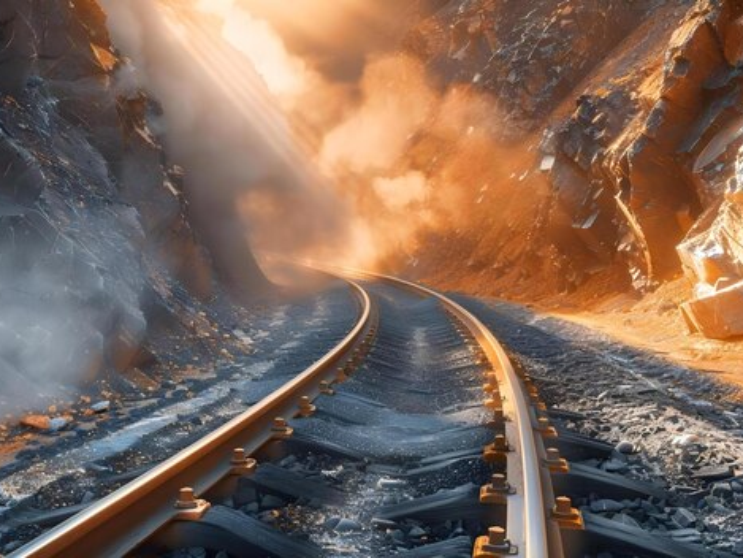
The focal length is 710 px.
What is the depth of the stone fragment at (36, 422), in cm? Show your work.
Edge pixels: (19, 421), (50, 422)
Actual span ≈ 25.0 cm
Apparent span = √((50 - 19)² + (422 - 421)²) = 31 px
Distance from the camera = focal length × actual span / apparent span = 710 × 25.0 / 31 = 572.6 cm
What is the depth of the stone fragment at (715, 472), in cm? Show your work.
Edge pixels: (691, 475), (733, 471)
Actual span ≈ 24.4 cm
Apparent span = √((733 - 691)² + (475 - 471)²) = 42 px
Distance from the camera = focal length × actual span / apparent span = 710 × 24.4 / 42 = 412.5 cm
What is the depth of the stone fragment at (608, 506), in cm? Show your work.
Edge pixels: (588, 506), (624, 505)
Actual span ≈ 17.9 cm
Apparent span = √((624 - 588)² + (506 - 505)²) = 36 px
Distance from the camera = focal length × actual span / apparent span = 710 × 17.9 / 36 = 353.0 cm
